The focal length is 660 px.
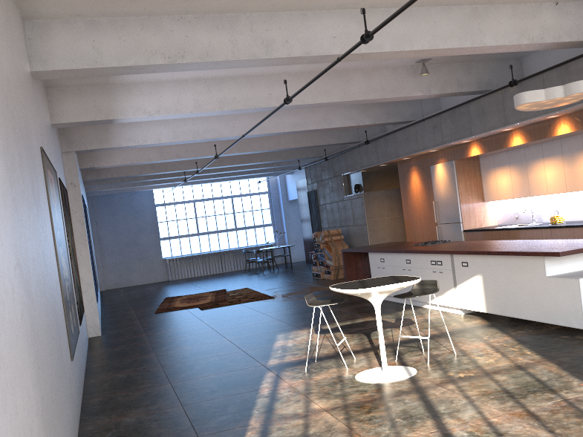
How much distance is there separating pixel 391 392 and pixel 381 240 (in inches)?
422

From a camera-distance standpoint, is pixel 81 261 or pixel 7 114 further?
pixel 81 261

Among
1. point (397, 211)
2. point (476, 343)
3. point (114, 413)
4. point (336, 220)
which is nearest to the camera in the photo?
point (114, 413)

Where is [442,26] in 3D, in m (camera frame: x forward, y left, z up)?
(7.90, -1.79, 2.28)

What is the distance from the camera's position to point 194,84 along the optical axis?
998cm

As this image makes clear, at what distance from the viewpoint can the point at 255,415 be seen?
18.9ft

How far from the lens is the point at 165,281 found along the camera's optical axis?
25.2 meters

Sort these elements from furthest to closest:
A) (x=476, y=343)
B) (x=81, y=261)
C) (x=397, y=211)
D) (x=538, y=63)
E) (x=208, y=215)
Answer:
(x=208, y=215) > (x=397, y=211) > (x=81, y=261) > (x=538, y=63) > (x=476, y=343)

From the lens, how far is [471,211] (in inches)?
515

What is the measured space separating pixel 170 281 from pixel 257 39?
1854 centimetres

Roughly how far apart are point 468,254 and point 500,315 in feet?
3.35

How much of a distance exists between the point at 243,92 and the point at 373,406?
6.00m

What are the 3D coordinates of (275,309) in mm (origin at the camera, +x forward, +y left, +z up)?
(12819, 319, -1775)

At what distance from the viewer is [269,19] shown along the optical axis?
23.9 ft

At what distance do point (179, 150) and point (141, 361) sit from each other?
750 cm

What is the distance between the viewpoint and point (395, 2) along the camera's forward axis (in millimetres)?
7543

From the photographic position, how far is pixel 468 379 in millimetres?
6004

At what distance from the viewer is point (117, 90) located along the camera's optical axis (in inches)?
380

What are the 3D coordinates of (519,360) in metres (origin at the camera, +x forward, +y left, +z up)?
(6.42, -2.26, -1.41)

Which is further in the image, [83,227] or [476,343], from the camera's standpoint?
[83,227]

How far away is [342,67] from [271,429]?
22.0 ft

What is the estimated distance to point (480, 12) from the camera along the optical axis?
805 centimetres

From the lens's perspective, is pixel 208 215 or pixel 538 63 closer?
pixel 538 63
